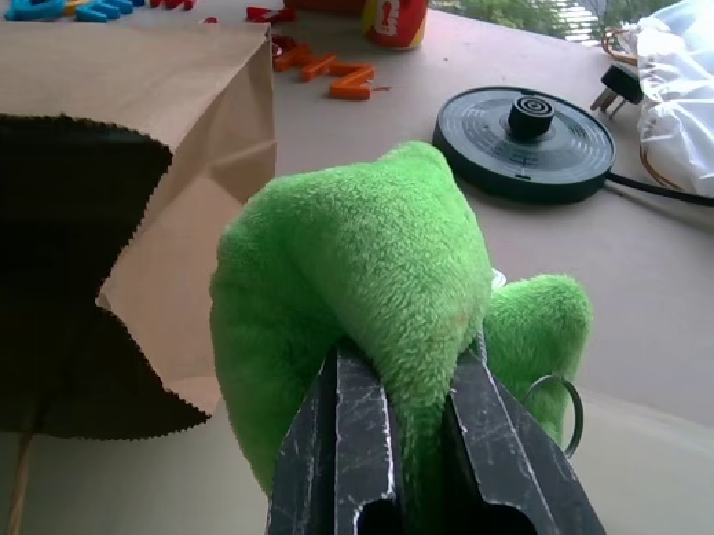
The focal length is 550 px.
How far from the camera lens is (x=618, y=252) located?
31.7 centimetres

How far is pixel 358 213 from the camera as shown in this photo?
0.091 metres

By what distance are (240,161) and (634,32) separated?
427mm

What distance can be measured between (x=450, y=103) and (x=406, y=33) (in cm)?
11.5

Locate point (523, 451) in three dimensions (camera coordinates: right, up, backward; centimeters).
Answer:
(1.9, -2.2, -6.3)

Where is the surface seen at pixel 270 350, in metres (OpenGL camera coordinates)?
(-0.016, -0.015, -0.099)

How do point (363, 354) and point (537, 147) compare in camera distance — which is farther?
point (537, 147)

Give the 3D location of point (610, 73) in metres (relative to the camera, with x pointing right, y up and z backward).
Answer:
(0.192, 0.147, -0.418)

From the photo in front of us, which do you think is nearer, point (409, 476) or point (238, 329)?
point (409, 476)

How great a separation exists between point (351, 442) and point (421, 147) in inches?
3.22

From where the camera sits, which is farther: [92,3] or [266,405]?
[92,3]

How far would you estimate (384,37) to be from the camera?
0.471m

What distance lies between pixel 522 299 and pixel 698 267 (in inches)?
10.21

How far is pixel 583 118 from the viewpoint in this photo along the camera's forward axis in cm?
39.6

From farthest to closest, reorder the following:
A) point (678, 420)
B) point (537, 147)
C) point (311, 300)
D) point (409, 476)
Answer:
point (537, 147) → point (678, 420) → point (311, 300) → point (409, 476)

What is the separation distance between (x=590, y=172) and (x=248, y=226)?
0.304 m

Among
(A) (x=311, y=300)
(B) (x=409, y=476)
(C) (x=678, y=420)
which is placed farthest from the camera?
(C) (x=678, y=420)

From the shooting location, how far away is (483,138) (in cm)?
36.3

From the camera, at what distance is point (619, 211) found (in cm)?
34.6

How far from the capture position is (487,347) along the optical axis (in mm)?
106

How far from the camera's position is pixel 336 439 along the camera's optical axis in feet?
0.206

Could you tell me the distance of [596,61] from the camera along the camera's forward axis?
0.492 metres

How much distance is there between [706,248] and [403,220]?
31.0 centimetres
